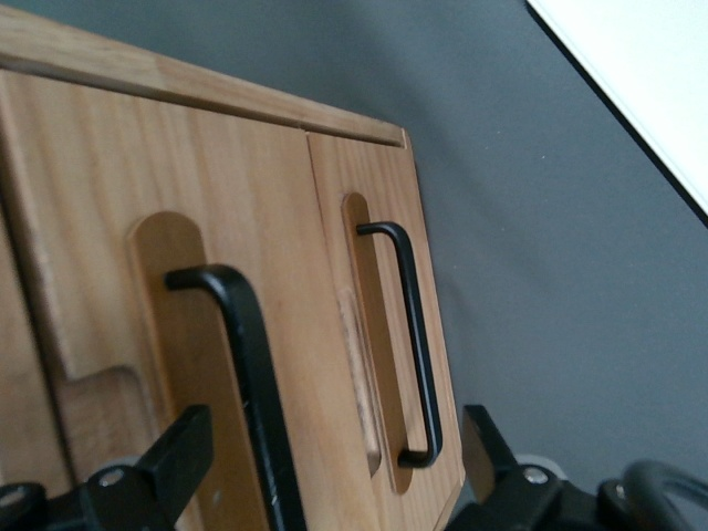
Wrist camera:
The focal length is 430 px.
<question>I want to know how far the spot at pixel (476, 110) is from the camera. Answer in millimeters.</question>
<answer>346 millimeters</answer>
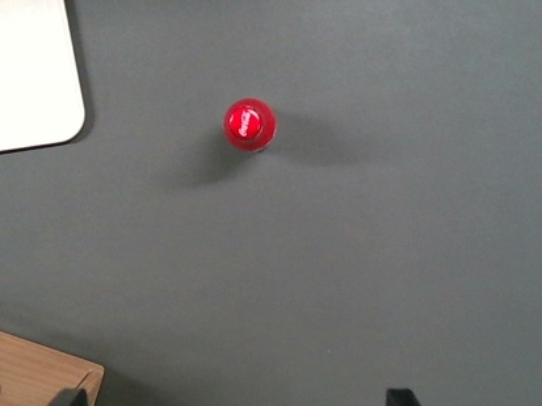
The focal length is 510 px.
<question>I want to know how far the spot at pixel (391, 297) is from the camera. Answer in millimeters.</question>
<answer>635 millimeters</answer>
